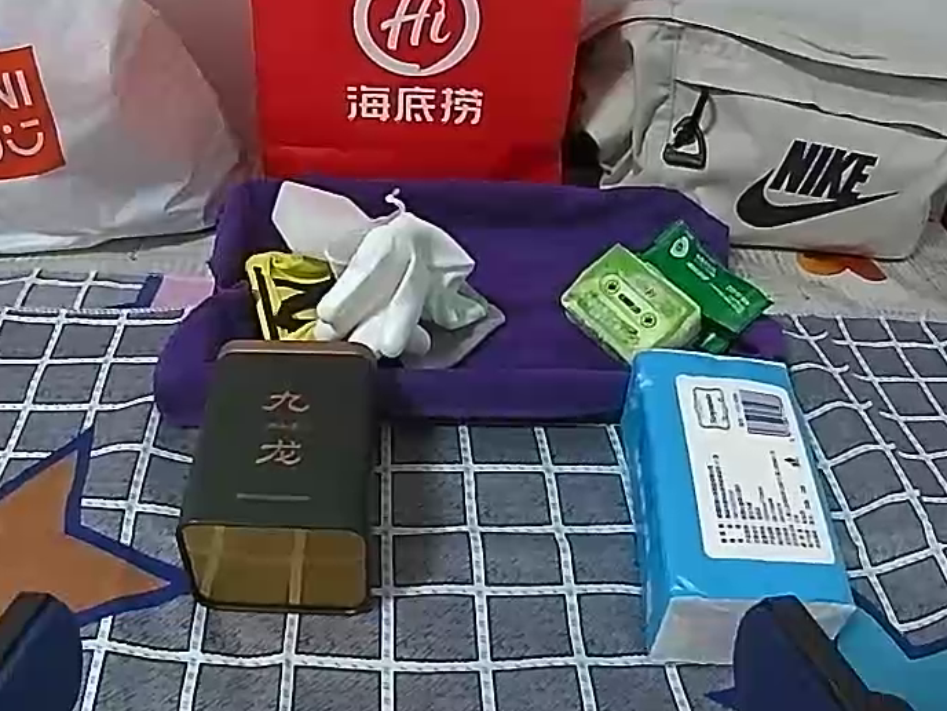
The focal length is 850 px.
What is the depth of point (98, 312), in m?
0.53
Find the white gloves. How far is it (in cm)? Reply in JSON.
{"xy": [402, 281], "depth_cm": 44.8}
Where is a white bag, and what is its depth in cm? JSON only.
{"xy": [17, 33], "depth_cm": 44.3}
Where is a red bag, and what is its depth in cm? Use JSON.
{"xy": [416, 6], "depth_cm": 53.4}
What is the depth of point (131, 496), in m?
0.41
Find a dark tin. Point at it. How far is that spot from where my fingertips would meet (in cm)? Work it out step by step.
Where the fingertips would meet: pixel (406, 590), depth: about 13.1 cm
Dark tin: pixel (285, 474), depth: about 35.3 cm
Ahead = object depth - fingertip depth = 35.3 - 13.1 = 22.2 cm
Right of the fingertips: about -5.2 cm
Down from the fingertips: about 1.0 cm
Straight-line distance = sqrt(ahead^2 + right^2 + down^2) = sqrt(22.2^2 + (-5.2)^2 + 1.0^2) = 22.8 cm
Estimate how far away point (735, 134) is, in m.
0.58
